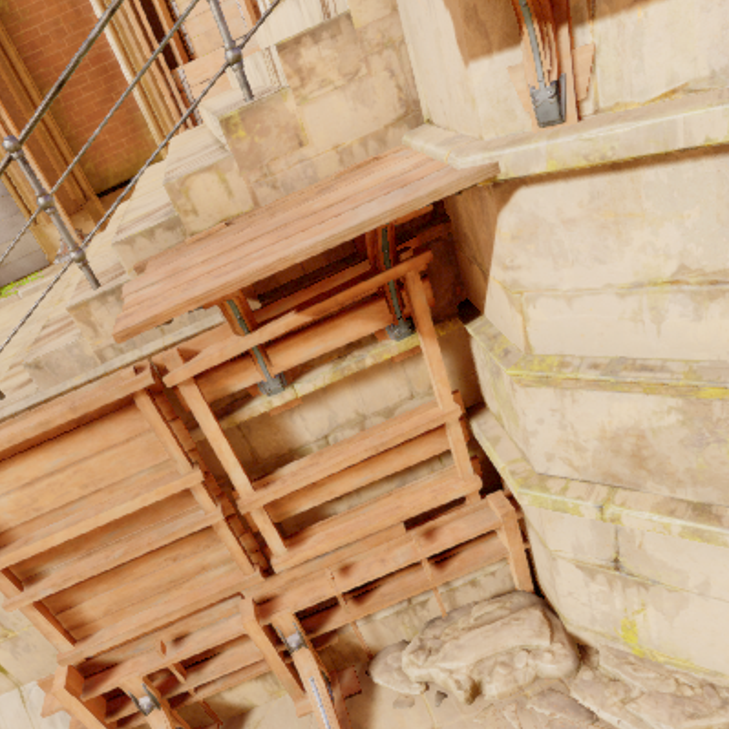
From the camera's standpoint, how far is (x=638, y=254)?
119 inches

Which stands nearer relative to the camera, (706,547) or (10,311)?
(706,547)

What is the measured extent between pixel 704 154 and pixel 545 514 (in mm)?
2512

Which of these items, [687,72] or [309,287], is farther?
[309,287]

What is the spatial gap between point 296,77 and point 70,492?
127 inches

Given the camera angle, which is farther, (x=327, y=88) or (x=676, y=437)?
(x=327, y=88)

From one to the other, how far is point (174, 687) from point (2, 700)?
1730 mm

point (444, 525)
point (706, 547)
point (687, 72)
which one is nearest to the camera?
point (687, 72)

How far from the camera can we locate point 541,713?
14.8ft

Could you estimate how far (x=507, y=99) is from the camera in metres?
2.95

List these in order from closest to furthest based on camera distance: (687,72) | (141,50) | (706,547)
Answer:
1. (687,72)
2. (706,547)
3. (141,50)

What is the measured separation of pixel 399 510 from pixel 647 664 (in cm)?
221

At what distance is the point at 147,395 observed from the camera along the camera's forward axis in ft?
12.8

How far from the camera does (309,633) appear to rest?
493 cm

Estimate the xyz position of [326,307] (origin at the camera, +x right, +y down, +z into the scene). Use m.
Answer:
(-0.28, -0.36, 3.98)

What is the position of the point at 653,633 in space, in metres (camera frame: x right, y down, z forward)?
(2.11, 2.01, 4.38)

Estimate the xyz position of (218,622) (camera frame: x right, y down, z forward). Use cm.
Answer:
(-129, 228, 483)

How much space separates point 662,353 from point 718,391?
318 millimetres

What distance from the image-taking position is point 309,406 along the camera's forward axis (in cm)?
457

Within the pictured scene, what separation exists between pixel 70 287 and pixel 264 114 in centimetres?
282

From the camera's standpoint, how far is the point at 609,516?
12.2 feet

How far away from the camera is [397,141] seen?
4032 millimetres

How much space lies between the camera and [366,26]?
3.72 metres
